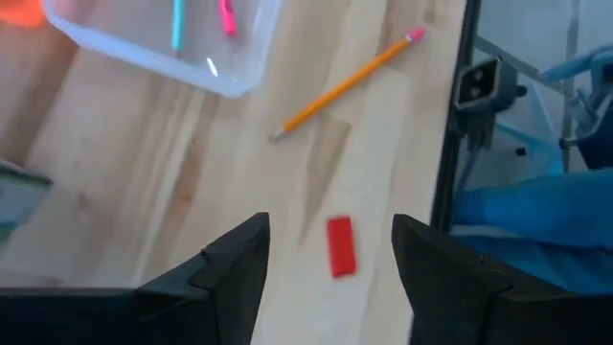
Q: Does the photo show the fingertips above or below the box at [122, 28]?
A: In the photo, the fingertips are below the box at [122, 28].
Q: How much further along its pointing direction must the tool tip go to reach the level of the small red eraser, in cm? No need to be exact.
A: That'd be 13 cm.
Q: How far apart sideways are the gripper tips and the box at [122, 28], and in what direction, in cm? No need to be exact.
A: Something like 15 cm left.
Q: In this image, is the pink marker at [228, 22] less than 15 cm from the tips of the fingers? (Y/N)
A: N
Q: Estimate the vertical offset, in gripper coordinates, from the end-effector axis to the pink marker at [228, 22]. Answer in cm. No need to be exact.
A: It's 9 cm up in the gripper's frame.
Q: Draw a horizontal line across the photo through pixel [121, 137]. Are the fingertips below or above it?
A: The fingertips appear below pixel [121, 137] in the photo.
